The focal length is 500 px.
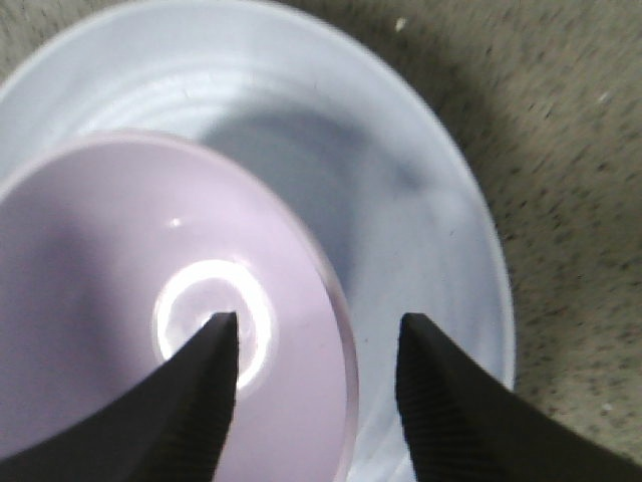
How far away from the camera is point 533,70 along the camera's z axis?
0.18 metres

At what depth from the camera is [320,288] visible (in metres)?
0.13

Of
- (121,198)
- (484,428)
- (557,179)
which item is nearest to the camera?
(484,428)

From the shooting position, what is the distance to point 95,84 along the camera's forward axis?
0.19 meters

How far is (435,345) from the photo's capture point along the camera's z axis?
0.337ft

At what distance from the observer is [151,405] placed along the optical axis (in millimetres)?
77

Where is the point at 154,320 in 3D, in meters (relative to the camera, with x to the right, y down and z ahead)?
(-0.068, 0.039, 0.199)

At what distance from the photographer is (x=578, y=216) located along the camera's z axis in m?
0.17

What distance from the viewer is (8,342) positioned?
15.7 centimetres

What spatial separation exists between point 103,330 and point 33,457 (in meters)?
0.13

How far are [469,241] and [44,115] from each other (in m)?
0.17

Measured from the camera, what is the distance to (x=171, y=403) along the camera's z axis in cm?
8.2

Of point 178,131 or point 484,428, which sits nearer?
point 484,428

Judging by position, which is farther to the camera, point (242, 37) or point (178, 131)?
point (178, 131)

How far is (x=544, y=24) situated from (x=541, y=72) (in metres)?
0.02

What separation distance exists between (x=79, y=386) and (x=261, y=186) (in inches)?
3.79

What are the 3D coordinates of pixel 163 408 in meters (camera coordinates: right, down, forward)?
(-0.026, 0.029, 0.078)

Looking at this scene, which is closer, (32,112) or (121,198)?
(121,198)

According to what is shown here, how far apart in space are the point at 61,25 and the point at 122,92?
2.63 inches

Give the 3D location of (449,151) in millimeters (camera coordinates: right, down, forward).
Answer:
(42, -24, 167)

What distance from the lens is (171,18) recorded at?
0.17 meters

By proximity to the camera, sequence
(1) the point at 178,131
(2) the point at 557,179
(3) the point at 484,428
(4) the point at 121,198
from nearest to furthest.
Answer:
(3) the point at 484,428, (4) the point at 121,198, (2) the point at 557,179, (1) the point at 178,131
